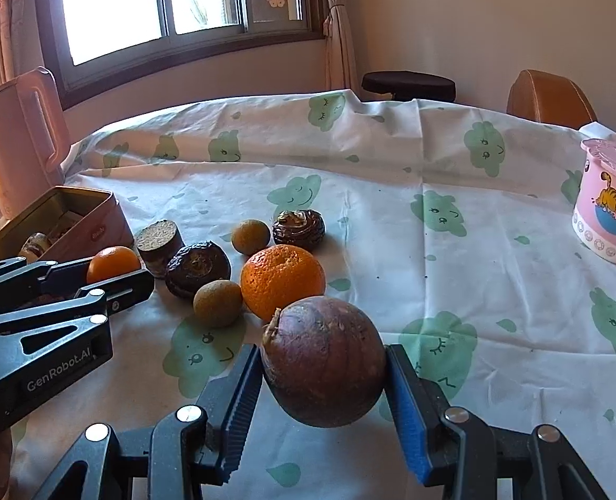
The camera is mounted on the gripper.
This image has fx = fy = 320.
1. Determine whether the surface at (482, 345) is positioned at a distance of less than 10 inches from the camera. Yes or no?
Yes
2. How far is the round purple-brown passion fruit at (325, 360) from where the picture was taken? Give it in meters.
About 0.095 meters from the camera.
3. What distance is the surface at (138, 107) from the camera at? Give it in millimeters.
It's about 1133 millimeters away.
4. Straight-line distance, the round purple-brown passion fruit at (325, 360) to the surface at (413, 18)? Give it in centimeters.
Best guess: 251.4 centimeters.
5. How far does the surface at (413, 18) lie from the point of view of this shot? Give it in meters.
About 1.788 meters from the camera.
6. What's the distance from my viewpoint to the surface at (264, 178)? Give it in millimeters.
About 311 millimeters from the camera.
